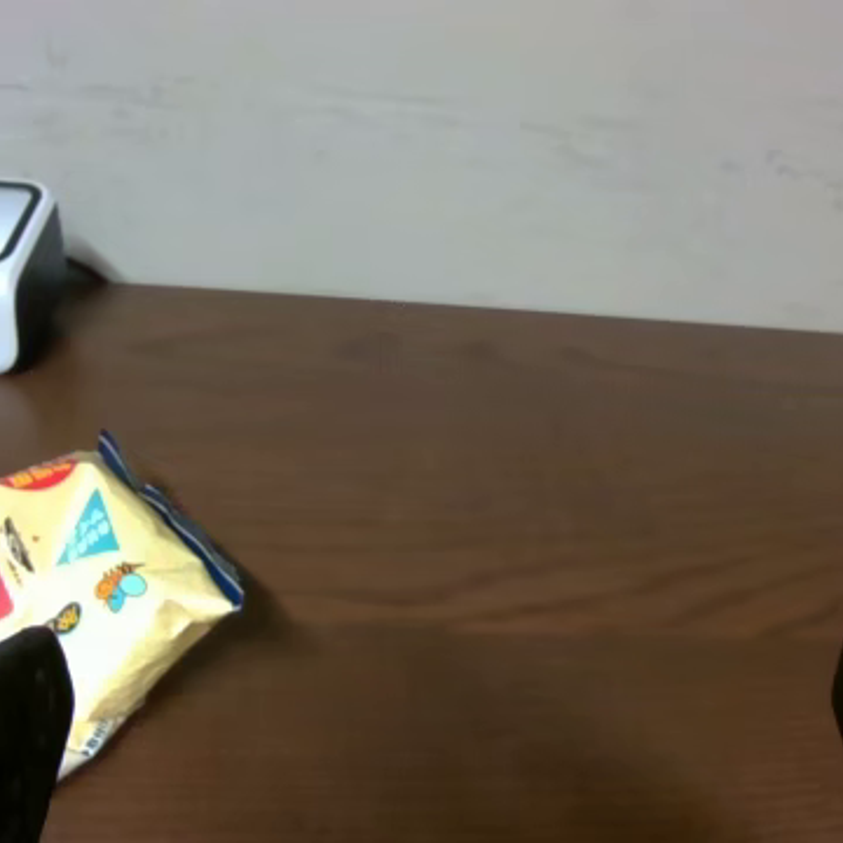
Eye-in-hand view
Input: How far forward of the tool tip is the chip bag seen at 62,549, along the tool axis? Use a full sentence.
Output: The approach depth from the fingertips to the chip bag seen at 62,549 is about 15.1 cm.
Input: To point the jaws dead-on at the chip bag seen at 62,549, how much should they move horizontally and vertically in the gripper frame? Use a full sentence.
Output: To line the gripper up with the chip bag seen at 62,549 in its own frame, it should move 13.4 cm left and 8.2 cm down.
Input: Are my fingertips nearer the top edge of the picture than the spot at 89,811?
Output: Yes.
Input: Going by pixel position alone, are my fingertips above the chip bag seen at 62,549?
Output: No.
